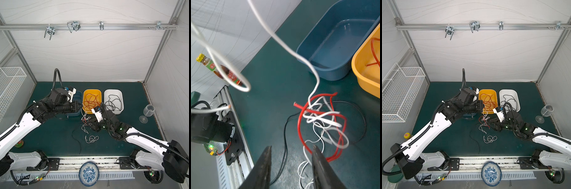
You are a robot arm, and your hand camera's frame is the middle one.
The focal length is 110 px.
1. Report the distance the blue bin at pixel [339, 32] lies ahead of the fingertips along the gripper's heading.
34.2 centimetres
2. In which direction and by how much should the end effector translate sideways to align with the blue bin at pixel [339, 32]?
16.8 centimetres to the right
3. How much up-down offset separates the blue bin at pixel [339, 32] from the TCP's approach line in the tool frame?
9.0 centimetres up
